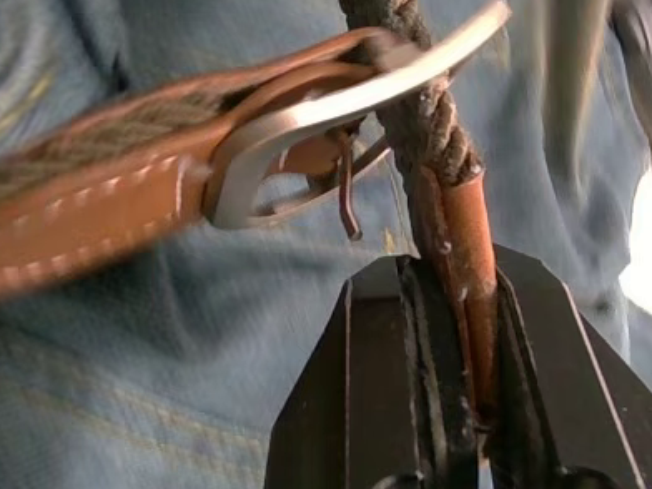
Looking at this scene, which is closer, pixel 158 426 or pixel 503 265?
pixel 503 265

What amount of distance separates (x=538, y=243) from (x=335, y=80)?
0.22m

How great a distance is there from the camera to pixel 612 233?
1.041 ft

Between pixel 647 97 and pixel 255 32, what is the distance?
1.032 ft

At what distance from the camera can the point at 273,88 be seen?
0.07 metres

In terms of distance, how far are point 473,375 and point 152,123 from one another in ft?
0.14

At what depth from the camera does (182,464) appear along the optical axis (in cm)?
13.5

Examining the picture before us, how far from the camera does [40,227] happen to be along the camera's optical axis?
2.54 inches

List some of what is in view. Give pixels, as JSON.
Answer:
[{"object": "buckle", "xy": [343, 120]}]

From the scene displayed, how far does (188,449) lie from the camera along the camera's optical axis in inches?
5.36

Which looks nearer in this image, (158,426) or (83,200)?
(83,200)

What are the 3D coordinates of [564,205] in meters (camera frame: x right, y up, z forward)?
(0.110, 0.018, 0.294)

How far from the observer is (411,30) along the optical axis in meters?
0.07

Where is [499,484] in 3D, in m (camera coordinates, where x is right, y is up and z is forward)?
(0.019, -0.026, 0.068)

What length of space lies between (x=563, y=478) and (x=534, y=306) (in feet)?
0.06

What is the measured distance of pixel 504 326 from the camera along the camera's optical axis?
0.225 ft

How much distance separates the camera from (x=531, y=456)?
0.06 m
